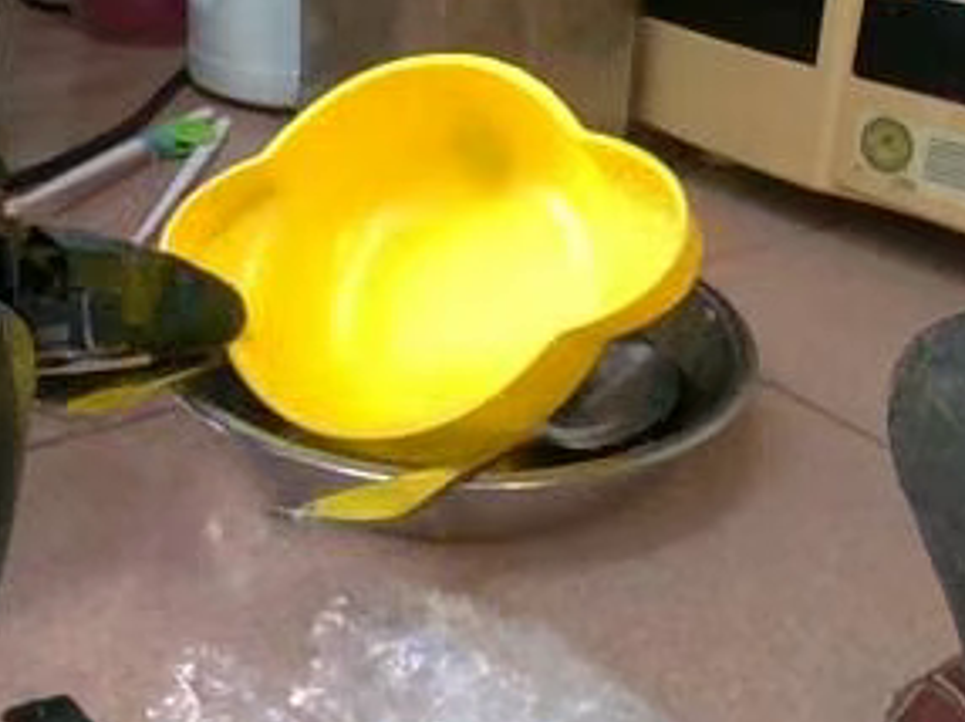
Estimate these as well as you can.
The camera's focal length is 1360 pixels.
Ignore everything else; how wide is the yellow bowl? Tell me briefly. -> Maybe 10.8 cm.
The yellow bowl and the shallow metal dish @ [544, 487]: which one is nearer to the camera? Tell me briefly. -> the shallow metal dish
